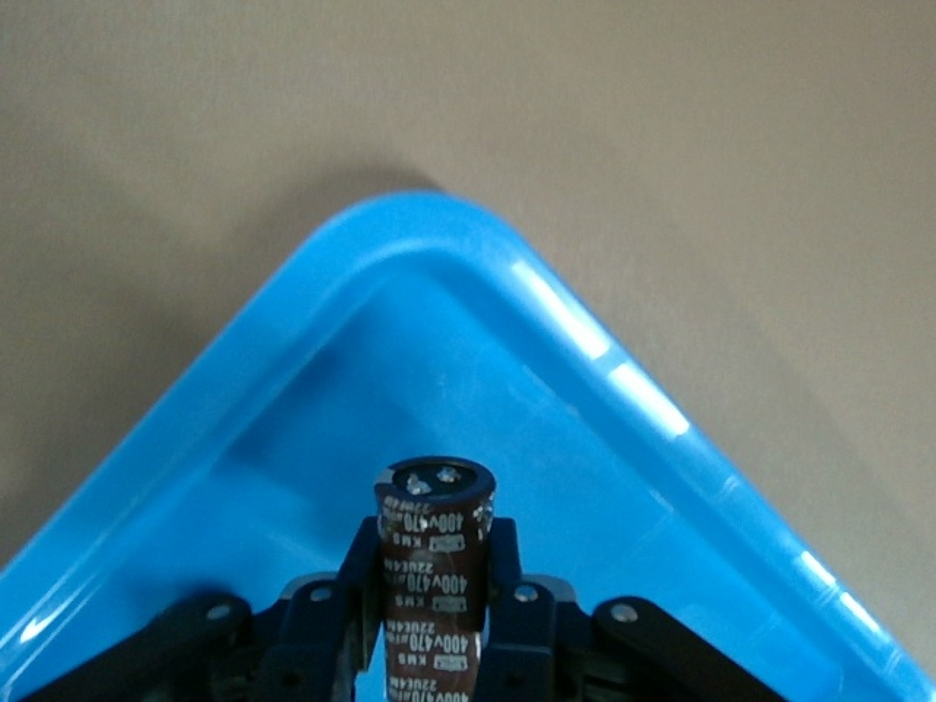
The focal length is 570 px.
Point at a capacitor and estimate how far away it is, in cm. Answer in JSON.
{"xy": [433, 500], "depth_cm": 12.5}
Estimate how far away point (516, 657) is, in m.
0.091
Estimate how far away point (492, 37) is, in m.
0.153
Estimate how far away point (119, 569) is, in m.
0.175
